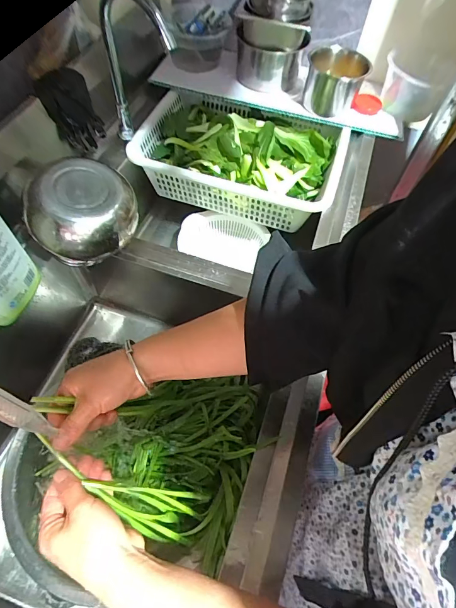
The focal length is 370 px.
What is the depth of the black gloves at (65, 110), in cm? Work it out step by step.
Opposite edges: (50, 70), (95, 149)
Actual span ≈ 16.9 cm
Span in the image = √((95 - 50)² + (149 - 70)²) = 91 px
Depth = focal length × actual span / span in the image = 370 × 16.9 / 91 = 68.7 cm
